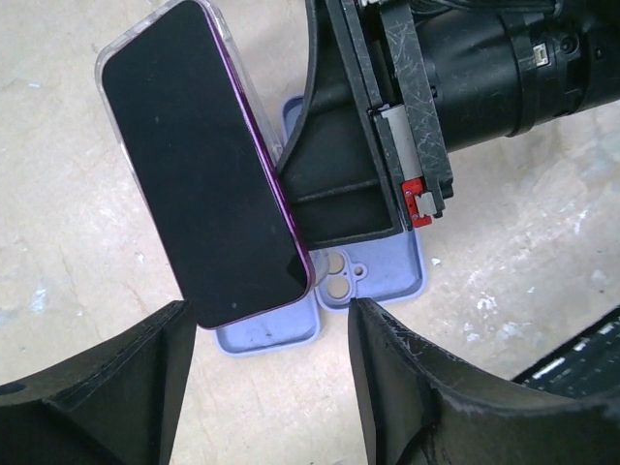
Q1. Estimate how much forward motion is left before the fingertips draw even with the phone located at (184, 111).
A1. approx. 87 millimetres

Q2. Which way should the end effector shift to line up with the phone located at (184, 111), left or right?
A2. left

